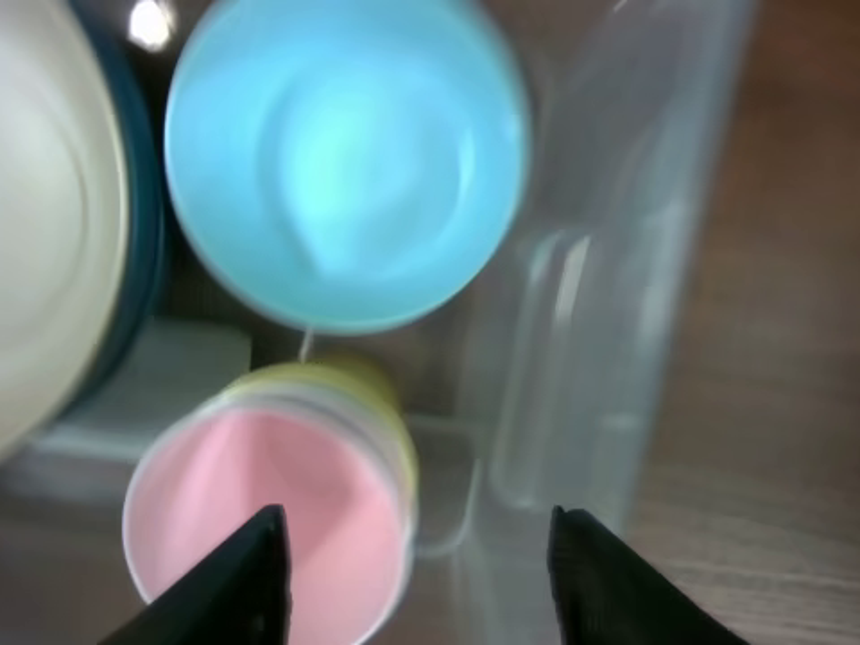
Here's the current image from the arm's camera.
Aligning the claw with the blue bowl at 346,110 in the gripper's frame takes 0.037 metres left and 0.051 metres up.
The image puts the blue bowl at 346,110 at a depth of 0.234 metres.
